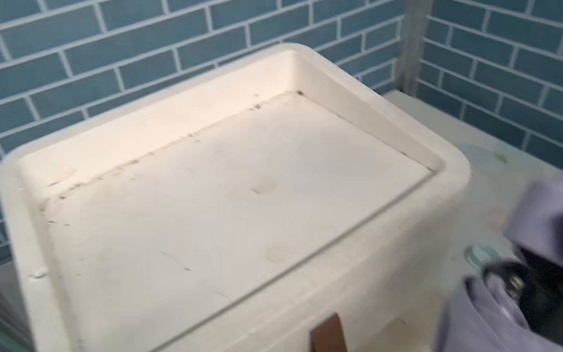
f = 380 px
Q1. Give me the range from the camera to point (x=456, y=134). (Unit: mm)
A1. 740 mm.

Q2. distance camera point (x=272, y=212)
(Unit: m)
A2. 0.25 m.

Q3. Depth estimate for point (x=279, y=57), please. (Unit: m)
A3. 0.35 m.

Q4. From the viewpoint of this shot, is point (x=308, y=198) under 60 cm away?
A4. Yes.

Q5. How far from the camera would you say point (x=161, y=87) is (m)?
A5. 0.58 m.

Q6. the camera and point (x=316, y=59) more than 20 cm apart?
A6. Yes.

